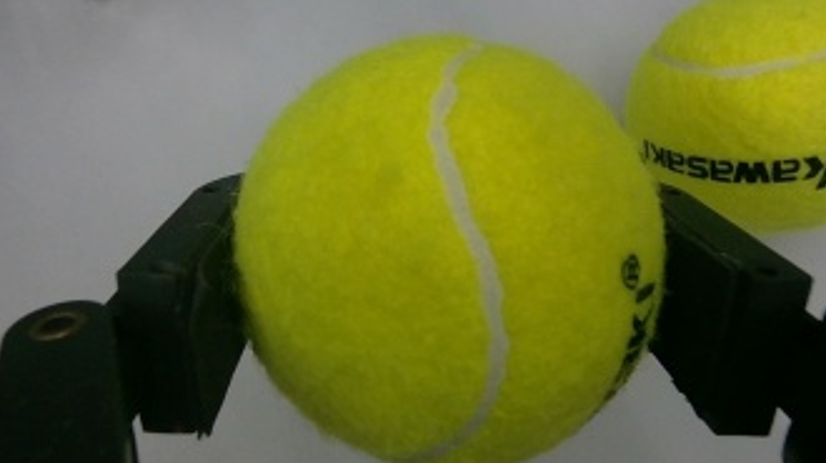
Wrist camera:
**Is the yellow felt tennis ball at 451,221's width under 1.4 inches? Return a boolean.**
False

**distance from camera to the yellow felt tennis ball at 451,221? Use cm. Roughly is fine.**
Approximately 6 centimeters

